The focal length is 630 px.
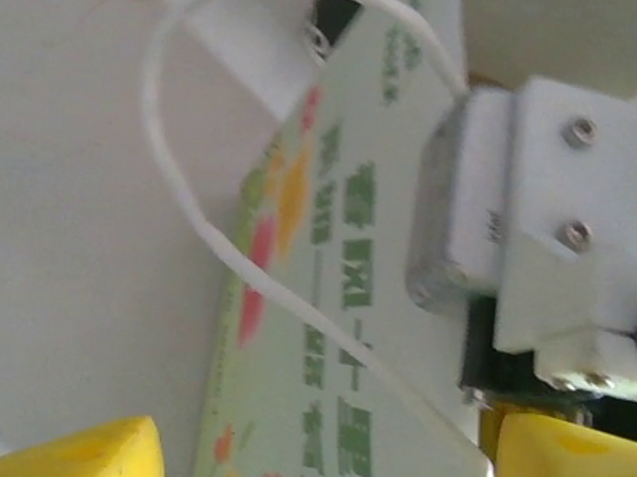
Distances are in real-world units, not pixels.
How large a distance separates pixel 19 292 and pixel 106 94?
13.4 cm

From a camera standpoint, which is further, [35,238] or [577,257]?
[35,238]

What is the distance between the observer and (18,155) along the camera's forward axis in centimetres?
36.3

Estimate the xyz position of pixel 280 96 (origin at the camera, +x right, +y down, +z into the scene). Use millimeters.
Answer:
(-28, -102, 449)

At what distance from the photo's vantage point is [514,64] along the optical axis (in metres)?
0.227

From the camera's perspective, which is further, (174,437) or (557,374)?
(174,437)

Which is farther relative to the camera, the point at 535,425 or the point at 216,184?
the point at 216,184

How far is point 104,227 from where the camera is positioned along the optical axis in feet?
1.220

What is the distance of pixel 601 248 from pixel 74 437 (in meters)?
0.083

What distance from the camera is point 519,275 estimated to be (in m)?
0.103

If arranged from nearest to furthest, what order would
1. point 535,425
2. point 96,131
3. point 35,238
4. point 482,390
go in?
point 535,425 → point 482,390 → point 35,238 → point 96,131

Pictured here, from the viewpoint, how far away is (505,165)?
11.1 cm

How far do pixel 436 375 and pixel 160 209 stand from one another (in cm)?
29.1

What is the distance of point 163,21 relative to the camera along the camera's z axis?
1.379 feet

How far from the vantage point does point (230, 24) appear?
447 millimetres

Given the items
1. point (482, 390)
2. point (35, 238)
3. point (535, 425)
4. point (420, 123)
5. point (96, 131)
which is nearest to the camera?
point (535, 425)

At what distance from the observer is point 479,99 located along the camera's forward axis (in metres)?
0.113

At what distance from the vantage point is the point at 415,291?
0.396 ft

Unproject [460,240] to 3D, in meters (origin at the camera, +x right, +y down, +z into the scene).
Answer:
(0.024, 0.000, 0.106)

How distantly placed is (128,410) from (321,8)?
0.939 ft

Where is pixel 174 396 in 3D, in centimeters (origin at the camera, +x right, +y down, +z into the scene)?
(-8.2, 9.0, 36.3)

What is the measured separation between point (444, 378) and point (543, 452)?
4.8 cm

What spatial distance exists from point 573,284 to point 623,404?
5.9cm
